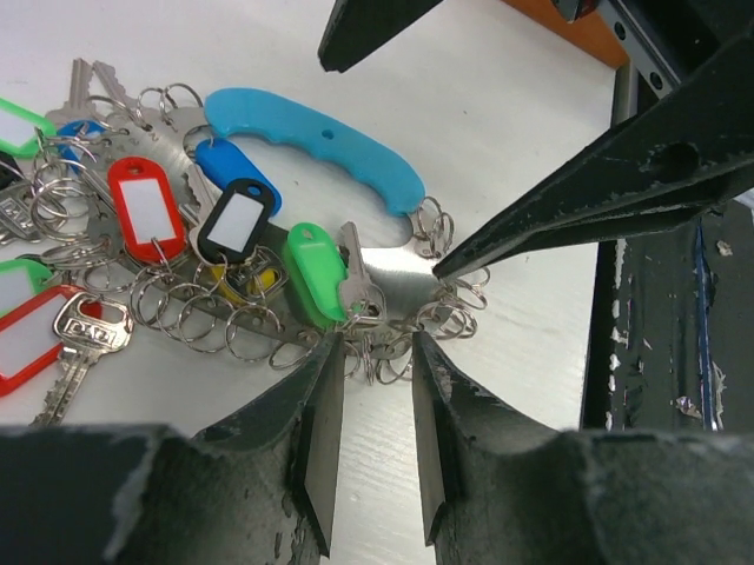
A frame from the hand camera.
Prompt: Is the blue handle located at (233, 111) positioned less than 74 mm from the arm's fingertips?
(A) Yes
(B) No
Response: B

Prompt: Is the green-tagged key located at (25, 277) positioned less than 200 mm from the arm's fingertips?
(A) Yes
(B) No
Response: A

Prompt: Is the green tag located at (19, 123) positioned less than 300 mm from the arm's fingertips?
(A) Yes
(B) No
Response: A

